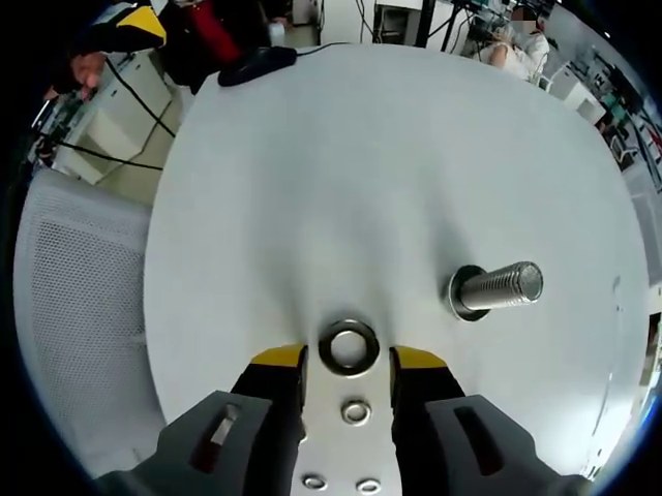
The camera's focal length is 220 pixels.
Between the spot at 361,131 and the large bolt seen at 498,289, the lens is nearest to the large bolt seen at 498,289.
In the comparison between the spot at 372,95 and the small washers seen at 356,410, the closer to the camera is the small washers seen at 356,410.
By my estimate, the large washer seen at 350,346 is 0.121 m from the camera.
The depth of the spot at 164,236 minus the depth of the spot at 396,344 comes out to 0.025 m.
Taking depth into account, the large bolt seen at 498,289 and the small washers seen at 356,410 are 0.106 m apart.
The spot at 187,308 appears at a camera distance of 0.129 m.
